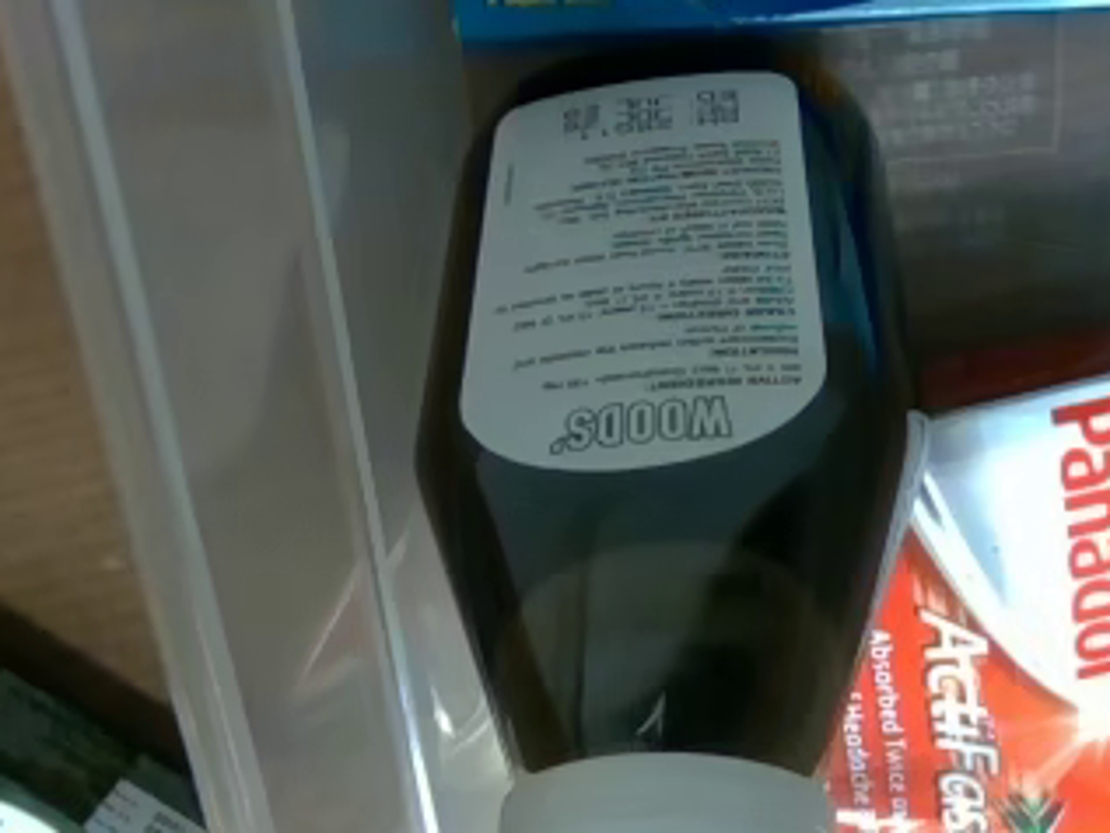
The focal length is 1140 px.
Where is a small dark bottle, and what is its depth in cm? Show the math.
Pixel: (667, 421)
Endpoints: (453, 584), (877, 584)
Size in pixels = 877 - 453 = 424 px
Real size: about 3.9 cm
Distance from the camera = focal length * real size / size in pixels = 1140 * 3.9 / 424 = 10.5 cm
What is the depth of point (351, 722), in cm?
19.7
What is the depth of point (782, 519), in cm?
9.8
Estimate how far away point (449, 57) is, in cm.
15.9
